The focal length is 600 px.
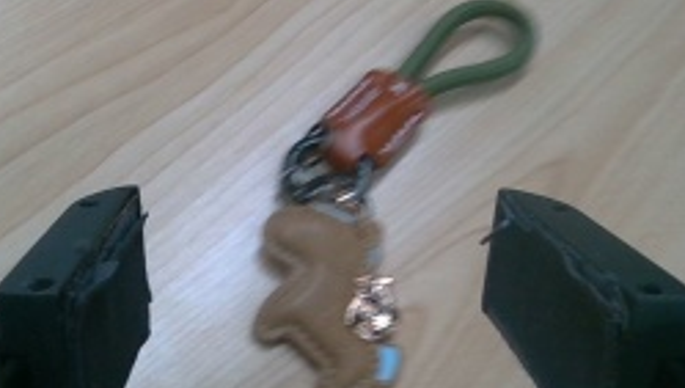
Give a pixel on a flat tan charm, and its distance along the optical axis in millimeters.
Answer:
(314, 298), 164 millimeters

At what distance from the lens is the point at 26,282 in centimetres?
7.1

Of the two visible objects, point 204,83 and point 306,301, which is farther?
point 204,83

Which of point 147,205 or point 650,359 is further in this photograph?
point 147,205

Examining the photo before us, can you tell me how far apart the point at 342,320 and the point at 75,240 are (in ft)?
0.31

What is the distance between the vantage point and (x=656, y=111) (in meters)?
0.24

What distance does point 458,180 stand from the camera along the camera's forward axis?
0.20 m

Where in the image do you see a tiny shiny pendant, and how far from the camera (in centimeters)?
(370, 309), 16.7 centimeters

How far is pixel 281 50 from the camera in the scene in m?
0.22

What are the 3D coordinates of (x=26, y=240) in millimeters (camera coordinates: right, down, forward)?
(-91, 13, 162)

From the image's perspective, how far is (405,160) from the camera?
0.20 meters

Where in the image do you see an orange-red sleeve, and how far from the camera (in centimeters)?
(372, 119), 19.6 centimeters

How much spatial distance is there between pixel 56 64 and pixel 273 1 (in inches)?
3.25

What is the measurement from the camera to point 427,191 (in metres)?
0.20

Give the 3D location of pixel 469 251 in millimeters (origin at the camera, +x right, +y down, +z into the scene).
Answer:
(39, 18, 192)

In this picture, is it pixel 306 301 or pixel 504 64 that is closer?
pixel 306 301

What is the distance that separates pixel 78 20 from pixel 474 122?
0.472 feet

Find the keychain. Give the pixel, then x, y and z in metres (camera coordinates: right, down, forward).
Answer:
(356,232), at (0.004, 0.011, 0.175)

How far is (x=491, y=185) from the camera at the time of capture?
8.13 inches

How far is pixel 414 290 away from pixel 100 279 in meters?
0.12

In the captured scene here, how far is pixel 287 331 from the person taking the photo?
0.16 metres
